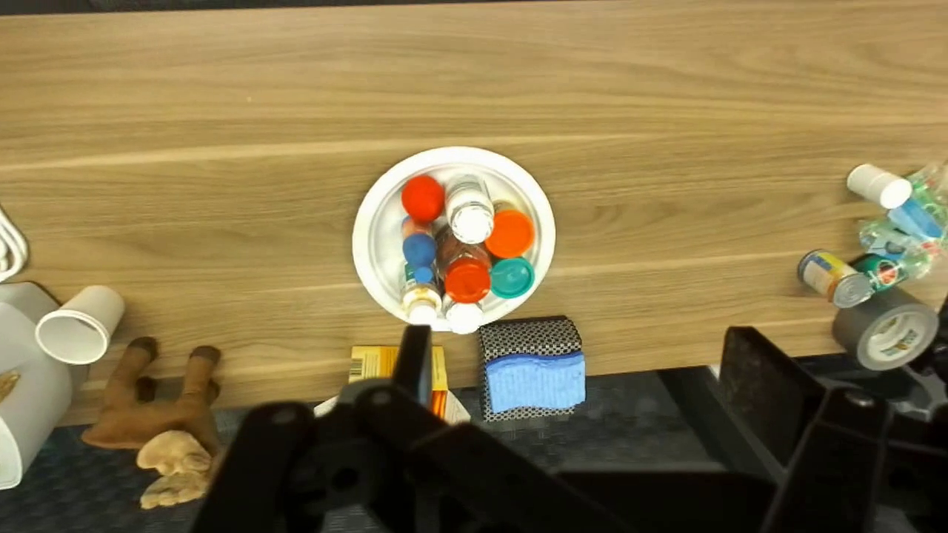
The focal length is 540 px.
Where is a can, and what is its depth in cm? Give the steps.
Pixel: (824, 271)
Opposite edges: (824, 296), (845, 263)
Size in pixels = sqrt((845 - 824)^2 + (296 - 263)^2) = 39 px
Physical size ≈ 4.5 cm
Depth = focal length * physical size / size in pixels = 540 * 4.5 / 39 = 62.3 cm
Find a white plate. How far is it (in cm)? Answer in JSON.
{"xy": [449, 161], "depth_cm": 54.2}
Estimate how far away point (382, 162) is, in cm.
55.3
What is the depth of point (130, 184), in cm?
53.3
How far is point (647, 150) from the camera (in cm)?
58.0
